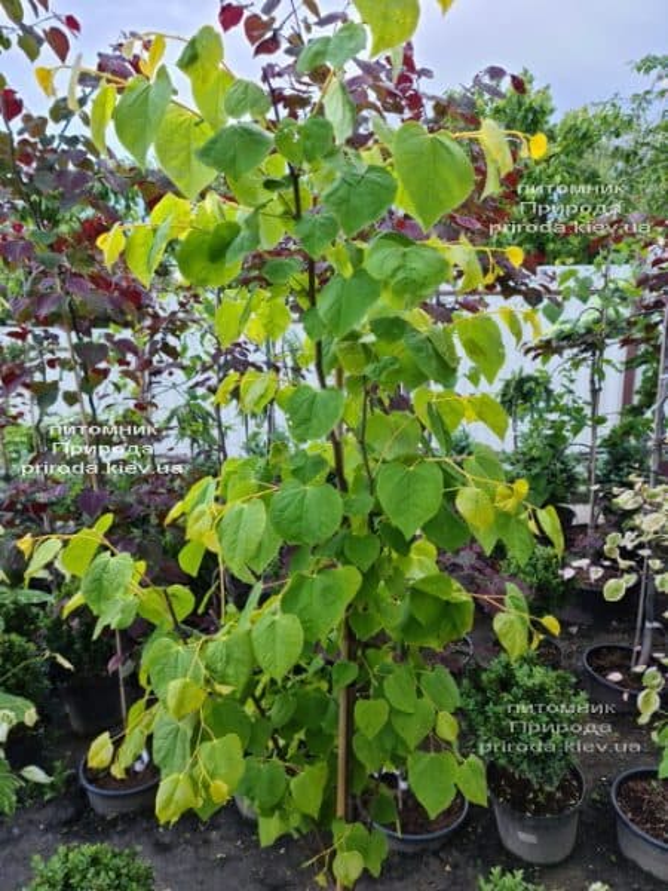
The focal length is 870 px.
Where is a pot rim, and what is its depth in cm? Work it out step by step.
Position in the image: (423, 835)
Edge pixels: (374, 827), (465, 818)
Size in the image = √((465 − 374)² + (827 − 818)²) = 91 px
Actual size ≈ 24.3 cm
Distance from the camera = focal length × actual size / size in the image = 870 × 24.3 / 91 = 232.3 cm
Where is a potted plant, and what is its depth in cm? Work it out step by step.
Position in the image: (529, 753)
Edge pixels: (506, 655), (548, 862)
Size in the image = √((548 − 506)² + (862 − 655)²) = 211 px
Actual size ≈ 56.2 cm
Distance from the camera = focal length × actual size / size in the image = 870 × 56.2 / 211 = 231.7 cm
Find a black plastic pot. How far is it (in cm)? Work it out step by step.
Position in the image: (420, 838)
Edge pixels: (370, 824), (462, 823)
Size in the image = √((462 − 370)² + (824 − 823)²) = 92 px
Actual size ≈ 24.8 cm
Distance from the camera = focal length × actual size / size in the image = 870 × 24.8 / 92 = 234.5 cm
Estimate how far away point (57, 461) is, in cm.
242.9
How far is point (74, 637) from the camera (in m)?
2.729
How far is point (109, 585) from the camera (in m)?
1.386
